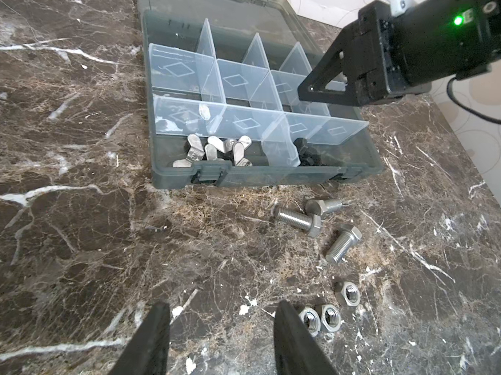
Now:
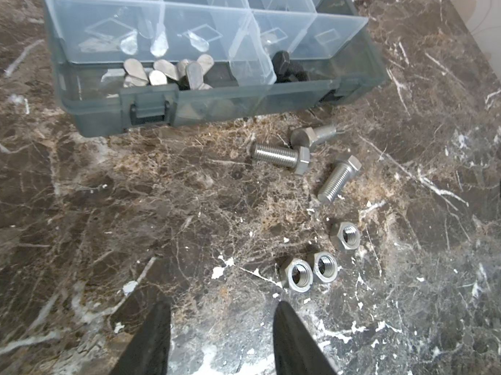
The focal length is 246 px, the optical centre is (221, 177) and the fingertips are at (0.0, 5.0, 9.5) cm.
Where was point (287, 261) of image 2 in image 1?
[300, 308]
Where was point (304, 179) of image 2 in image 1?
[314, 241]
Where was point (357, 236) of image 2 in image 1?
[358, 295]
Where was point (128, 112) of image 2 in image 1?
[193, 176]
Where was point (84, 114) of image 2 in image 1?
[167, 176]
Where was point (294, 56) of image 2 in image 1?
[310, 141]
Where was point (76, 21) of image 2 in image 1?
[166, 111]
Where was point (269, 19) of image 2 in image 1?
[295, 118]
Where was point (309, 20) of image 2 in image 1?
[324, 120]
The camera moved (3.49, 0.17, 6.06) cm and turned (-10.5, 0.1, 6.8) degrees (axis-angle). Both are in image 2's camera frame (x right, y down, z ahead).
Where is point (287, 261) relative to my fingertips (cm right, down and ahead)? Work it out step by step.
Match in image 1: (300, 308)
Lens distortion: small
Corrected for the turn = (300, 308) rotated by (10.5, -0.1, -6.8) degrees = (305, 246)
Parallax in x = 305 − 287 = 18 px
Pixels from centre = 305 − 221 = 84 px
Depth = (focal length × move right − pixels from centre × move ahead) / parallax = (246 × 3.49 − 84 × 6.06) / 18 = (858.54 − 509.04) / 18 = 349.5 / 18 = 19.4 cm
Right of the camera ≈ 5.3 cm
Down from the camera ≈ 6.2 cm
Offset = (right, down, depth) − fingertips = (5.3, 6.2, 19.4) − (0.0, 5.0, 9.5) = (5.3, 1.2, 9.9) cm
Would closing now pinch that exact spot? no
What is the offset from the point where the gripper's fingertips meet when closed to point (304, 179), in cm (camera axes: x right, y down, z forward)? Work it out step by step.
Match in image 1: (314, 241)
Lens distortion: small, but non-square pixels can throw off triangulation
Estimated depth ≈ 24.1 cm
Right of the camera = (x − centre x) × depth / focal length = (304 − 221) × 24.1 / 246 = 8.1 cm
Down from the camera = (y − centre y) × depth / focal length = (179 − 177) × 24.1 / 246 = 0.2 cm
Offset = (right, down, depth) − fingertips = (8.1, 0.2, 24.1) − (0.0, 5.0, 9.5) = (8.1, -4.8, 14.6) cm
Would closing now pinch that exact spot? no
